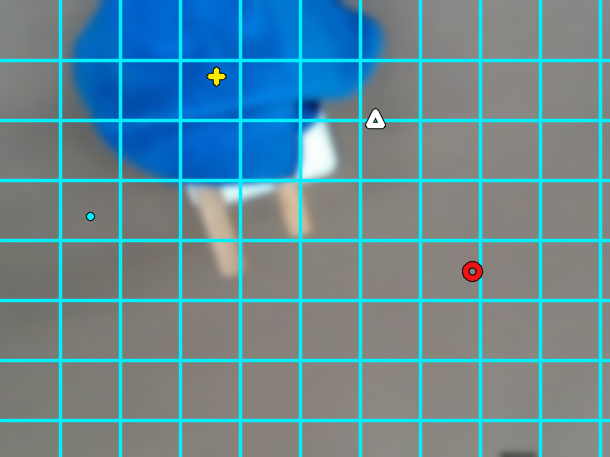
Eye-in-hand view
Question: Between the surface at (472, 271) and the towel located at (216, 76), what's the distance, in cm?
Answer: 28 centimeters

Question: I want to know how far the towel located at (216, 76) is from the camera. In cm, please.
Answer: 39 centimeters

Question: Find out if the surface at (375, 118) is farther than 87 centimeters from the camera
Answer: No

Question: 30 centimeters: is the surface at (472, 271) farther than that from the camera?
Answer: Yes

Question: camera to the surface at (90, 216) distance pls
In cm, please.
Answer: 56 centimeters

